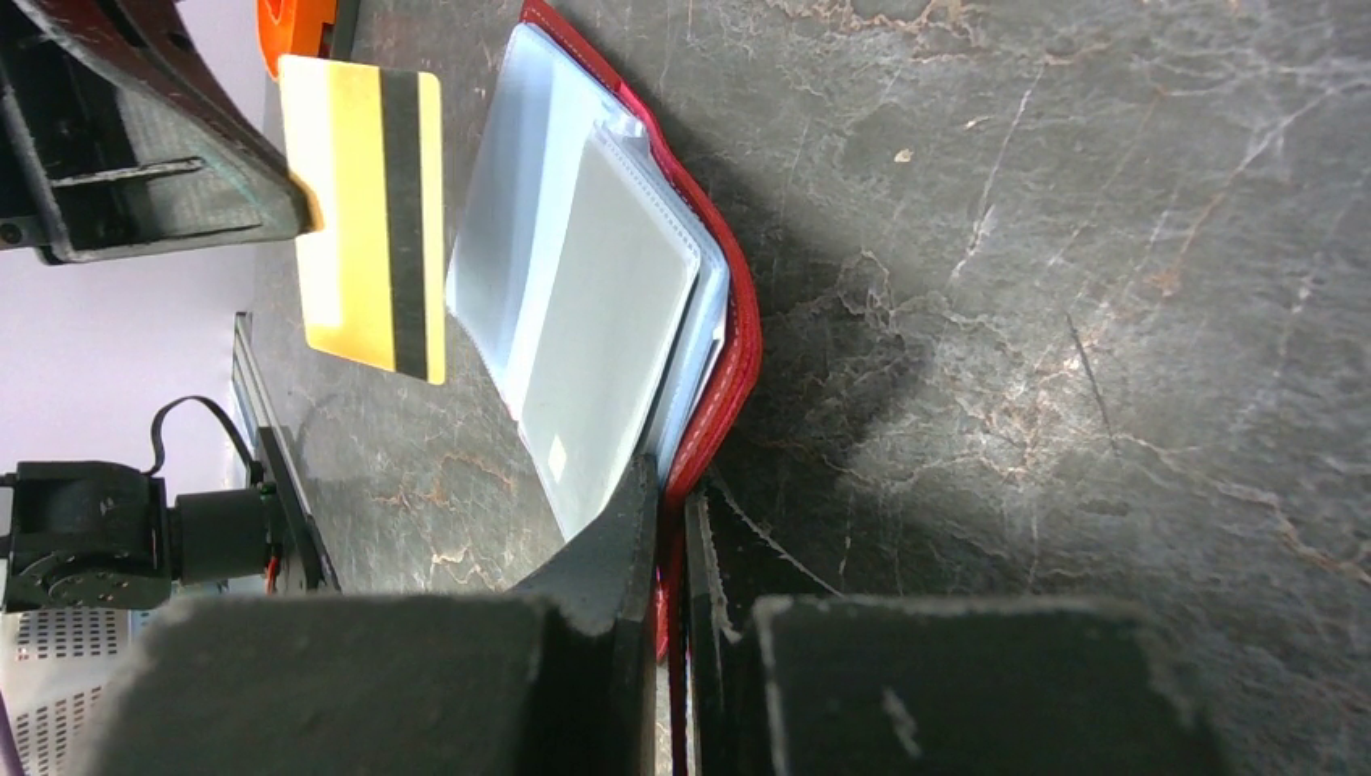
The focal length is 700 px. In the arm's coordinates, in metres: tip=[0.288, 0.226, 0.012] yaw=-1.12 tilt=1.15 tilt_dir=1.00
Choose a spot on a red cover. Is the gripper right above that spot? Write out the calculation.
Red cover: pixel (739, 356)
Spot straight below the gripper: (703, 466)
Error right in the picture: about 0.031 m
Error up in the picture: about 0.022 m
Picture right, in the arm's axes = (cos(yaw), sin(yaw)) = (cos(-1.12), sin(-1.12)) = (0.436, -0.900)
Picture up, in the arm's axes = (-sin(yaw), cos(yaw)) = (0.900, 0.436)
Move = error right * picture right + error up * picture up = 0.031 * (0.436, -0.900) + 0.022 * (0.900, 0.436) = (0.033, -0.018) m
New position = tip + move = (0.288, 0.226) + (0.033, -0.018) = (0.321, 0.208) m
Length of the move = sqrt(0.033^2 + (-0.018)^2) = 0.038 m
Lined up (within 0.02 m)? 0.038 >= 0.02, so no
